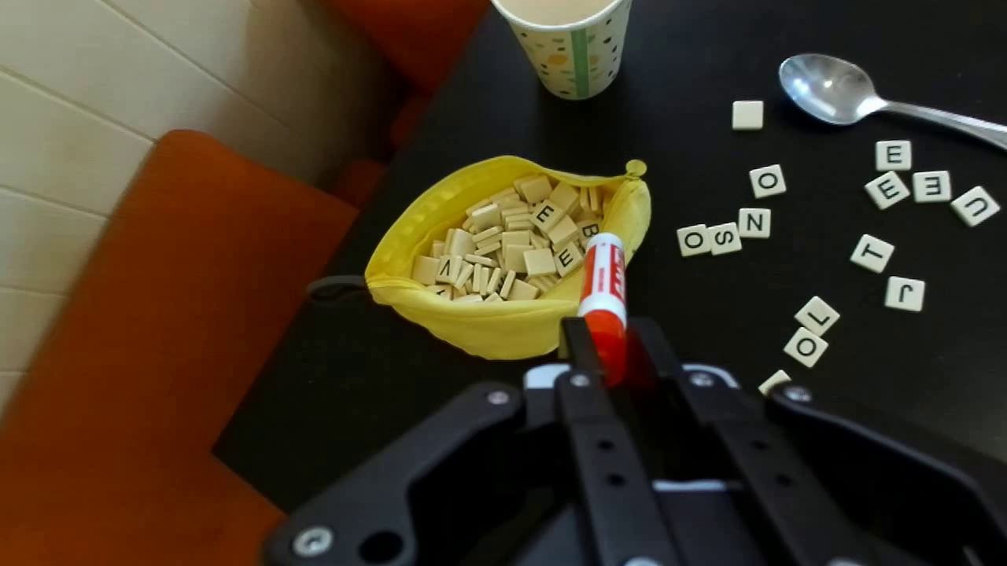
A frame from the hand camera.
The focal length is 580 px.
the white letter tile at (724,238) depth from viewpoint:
38 centimetres.
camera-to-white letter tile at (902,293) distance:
36 centimetres.
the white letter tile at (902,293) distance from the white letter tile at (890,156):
9 centimetres.
